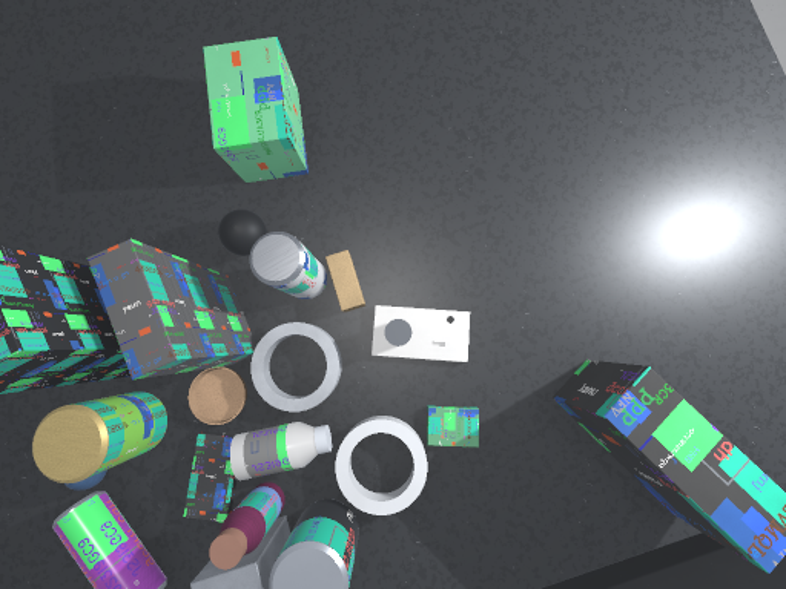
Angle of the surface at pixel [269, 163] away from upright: 0 degrees
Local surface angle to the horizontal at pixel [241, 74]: 0 degrees
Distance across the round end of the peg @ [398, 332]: 1.2 inches
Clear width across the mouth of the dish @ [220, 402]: 2.6 inches
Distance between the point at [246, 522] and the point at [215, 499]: 4.1 inches
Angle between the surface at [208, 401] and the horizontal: 0 degrees
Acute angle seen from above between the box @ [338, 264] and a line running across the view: 73 degrees
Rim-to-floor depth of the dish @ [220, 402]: 0.4 inches
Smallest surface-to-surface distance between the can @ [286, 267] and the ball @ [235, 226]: 1.4 inches
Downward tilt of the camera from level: 83 degrees
